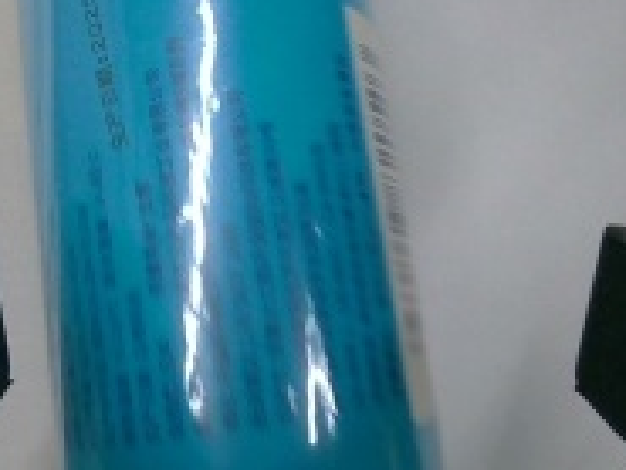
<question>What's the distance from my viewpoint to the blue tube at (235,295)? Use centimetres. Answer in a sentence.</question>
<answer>The blue tube at (235,295) is at a depth of 9.5 cm.</answer>
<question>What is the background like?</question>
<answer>It is a plain, pale grey or whitish surface.</answer>
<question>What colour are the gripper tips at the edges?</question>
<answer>The gripper tips are black.</answer>
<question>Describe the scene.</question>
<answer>A shiny blue package or bottle covered in small printed text fills much of the left and middle of the view, with a barcode along its right side. Bright reflections run down its glossy surface. The background is plain and pale, and dark gripper tips show at the left and right edges.</answer>
